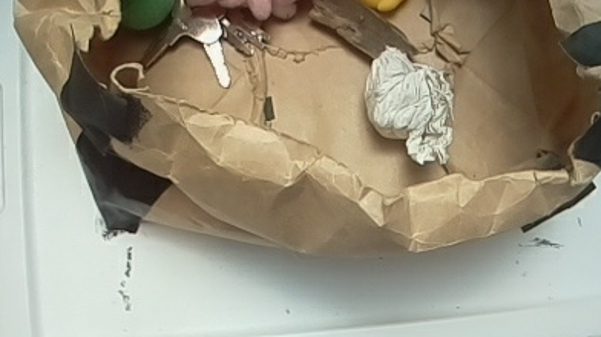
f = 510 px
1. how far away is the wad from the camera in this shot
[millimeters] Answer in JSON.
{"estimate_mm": 259}
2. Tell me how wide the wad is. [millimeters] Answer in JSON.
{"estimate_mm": 45}
